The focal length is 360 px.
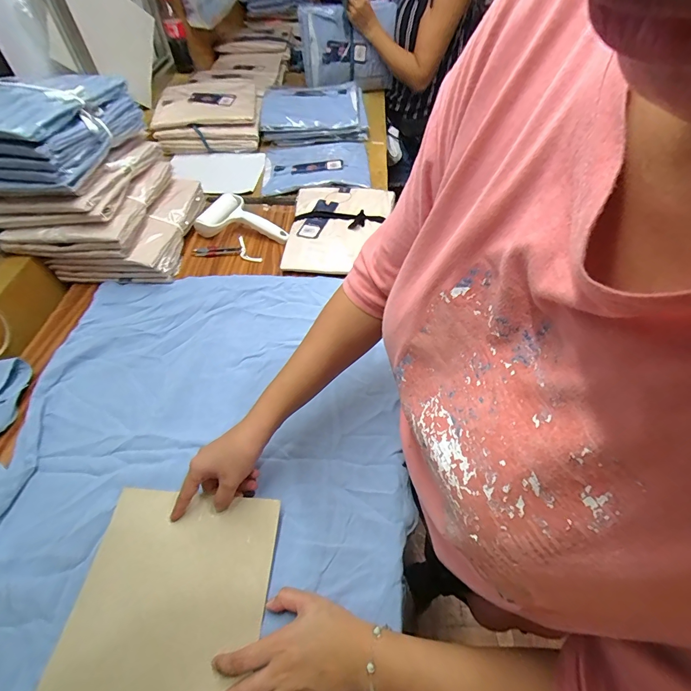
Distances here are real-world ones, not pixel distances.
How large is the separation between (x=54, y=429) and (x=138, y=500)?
17.7cm

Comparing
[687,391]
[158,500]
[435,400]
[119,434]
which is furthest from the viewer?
[119,434]

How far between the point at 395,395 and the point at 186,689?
1.281 ft

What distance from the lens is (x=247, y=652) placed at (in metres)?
0.337

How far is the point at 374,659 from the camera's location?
0.317 metres

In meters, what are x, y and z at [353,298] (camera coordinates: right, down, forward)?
(0.008, -0.051, 0.398)

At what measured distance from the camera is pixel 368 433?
19.61 inches

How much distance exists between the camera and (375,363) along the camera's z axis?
0.563 m

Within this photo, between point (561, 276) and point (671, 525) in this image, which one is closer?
point (671, 525)

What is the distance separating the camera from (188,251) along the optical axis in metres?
0.736

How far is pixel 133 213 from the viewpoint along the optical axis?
25.73 inches

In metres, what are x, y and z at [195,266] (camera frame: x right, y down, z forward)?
(-0.296, -0.155, 0.713)

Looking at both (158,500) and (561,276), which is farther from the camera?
(158,500)

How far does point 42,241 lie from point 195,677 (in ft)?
2.183

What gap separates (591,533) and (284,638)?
31.6 centimetres

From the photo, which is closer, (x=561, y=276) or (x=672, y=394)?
(x=672, y=394)

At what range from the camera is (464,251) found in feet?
0.701

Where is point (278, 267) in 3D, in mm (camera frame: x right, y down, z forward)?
(-128, -150, 693)

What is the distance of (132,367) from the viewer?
0.568 m

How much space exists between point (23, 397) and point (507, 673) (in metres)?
0.661

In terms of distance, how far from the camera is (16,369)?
55.2cm

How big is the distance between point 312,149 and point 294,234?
1.150 feet

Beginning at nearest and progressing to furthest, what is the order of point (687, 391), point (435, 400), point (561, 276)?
point (687, 391)
point (561, 276)
point (435, 400)
